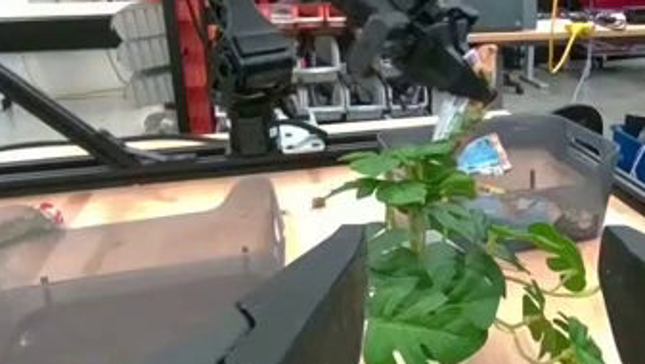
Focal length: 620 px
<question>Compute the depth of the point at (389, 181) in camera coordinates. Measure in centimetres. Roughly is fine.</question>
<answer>From the viewpoint of this photo, the point at (389, 181) is 34 cm away.</answer>
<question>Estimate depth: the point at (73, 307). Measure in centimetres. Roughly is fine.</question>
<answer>Seen from the camera, the point at (73, 307) lies at a depth of 37 cm.</answer>
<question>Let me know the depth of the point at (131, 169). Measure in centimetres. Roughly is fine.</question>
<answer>Along the camera's viewing axis, the point at (131, 169) is 74 cm out.</answer>
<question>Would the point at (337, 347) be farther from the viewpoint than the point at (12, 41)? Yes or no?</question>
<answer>no</answer>
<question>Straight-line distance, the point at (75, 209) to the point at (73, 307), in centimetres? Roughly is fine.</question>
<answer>In the real scene, the point at (75, 209) and the point at (73, 307) are separated by 33 cm, point to point.</answer>
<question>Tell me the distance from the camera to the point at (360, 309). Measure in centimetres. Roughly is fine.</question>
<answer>The z-distance from the camera to the point at (360, 309) is 10 cm.</answer>
